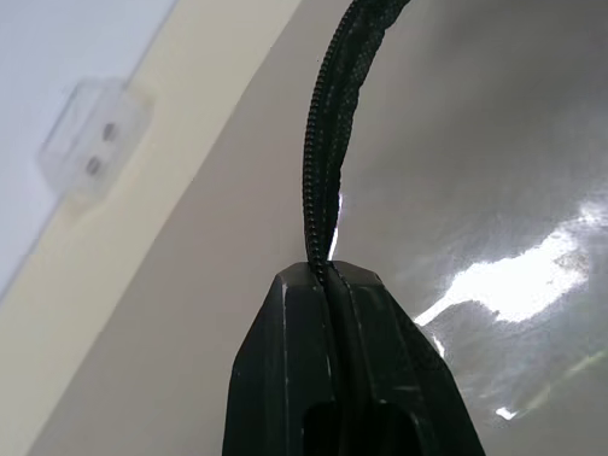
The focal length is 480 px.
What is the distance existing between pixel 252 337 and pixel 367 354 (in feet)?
0.057

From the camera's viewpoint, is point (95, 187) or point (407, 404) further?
point (95, 187)

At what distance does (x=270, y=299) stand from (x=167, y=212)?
312 millimetres

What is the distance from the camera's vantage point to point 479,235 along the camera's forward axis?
0.648 feet

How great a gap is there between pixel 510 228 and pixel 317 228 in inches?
4.99

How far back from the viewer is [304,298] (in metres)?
0.075

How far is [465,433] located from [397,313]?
2.0cm

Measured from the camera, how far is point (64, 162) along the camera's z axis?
0.475 meters

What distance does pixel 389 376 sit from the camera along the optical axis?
2.52 inches

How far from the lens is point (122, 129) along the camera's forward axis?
45.5 centimetres

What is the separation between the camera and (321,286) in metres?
0.081

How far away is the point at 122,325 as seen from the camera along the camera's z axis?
1.177ft

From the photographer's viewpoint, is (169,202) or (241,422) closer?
(241,422)

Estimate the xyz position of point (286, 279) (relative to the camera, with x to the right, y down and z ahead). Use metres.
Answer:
(-0.003, 0.009, 0.081)

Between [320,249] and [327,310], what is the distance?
1.9 centimetres

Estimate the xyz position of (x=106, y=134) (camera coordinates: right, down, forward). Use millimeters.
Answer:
(-195, -93, 462)

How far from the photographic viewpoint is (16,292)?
0.528m

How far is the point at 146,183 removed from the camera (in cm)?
40.7

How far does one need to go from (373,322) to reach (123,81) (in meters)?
0.500

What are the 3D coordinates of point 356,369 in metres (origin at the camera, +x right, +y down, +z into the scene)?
(0.007, 0.020, 0.066)

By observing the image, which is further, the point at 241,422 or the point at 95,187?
the point at 95,187
